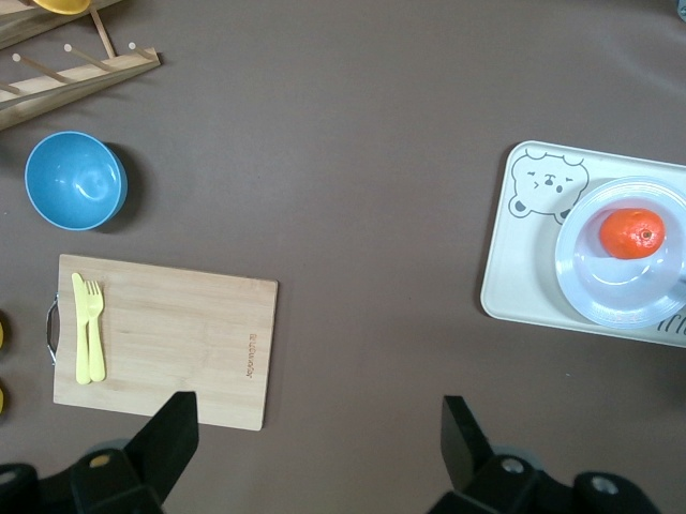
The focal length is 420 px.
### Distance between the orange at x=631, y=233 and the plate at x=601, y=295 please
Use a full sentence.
The 3D distance between the orange at x=631, y=233 and the plate at x=601, y=295 comes to 109mm.

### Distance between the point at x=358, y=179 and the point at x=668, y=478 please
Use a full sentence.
The 3D distance between the point at x=358, y=179 and the point at x=668, y=478 comes to 684mm.

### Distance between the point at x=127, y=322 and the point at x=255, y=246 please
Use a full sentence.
The 3D distance between the point at x=127, y=322 and the point at x=255, y=246 comes to 230mm.

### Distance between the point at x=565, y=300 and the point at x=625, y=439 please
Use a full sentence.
The 3D distance between the point at x=565, y=300 and the point at x=625, y=439 comes to 251mm.

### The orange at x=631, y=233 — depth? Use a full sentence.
The orange at x=631, y=233 lies at roughly 568mm from the camera.

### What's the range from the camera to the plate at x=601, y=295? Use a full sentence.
The plate at x=601, y=295 has a depth from the camera of 629mm.

